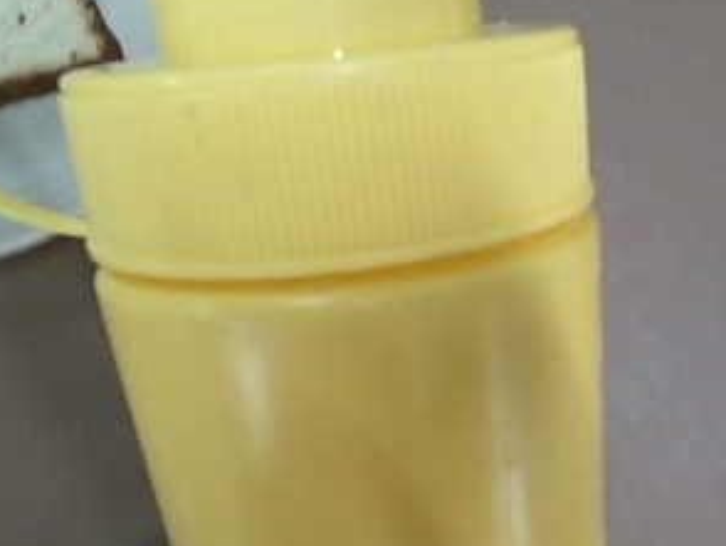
- What is the depth value of the spot at pixel x=228, y=473?
- About 9 centimeters
- Are the camera and the spot at pixel x=253, y=322 separated by more than 4 centimeters?
- Yes
- the camera and the spot at pixel x=193, y=60 less than 4.4 centimeters apart?
- No
- Straight-line distance, the spot at pixel x=396, y=329 to the spot at pixel x=193, y=60?
- About 3 centimeters
- What's the distance from my viewpoint to the spot at pixel x=403, y=112?
- About 8 centimeters
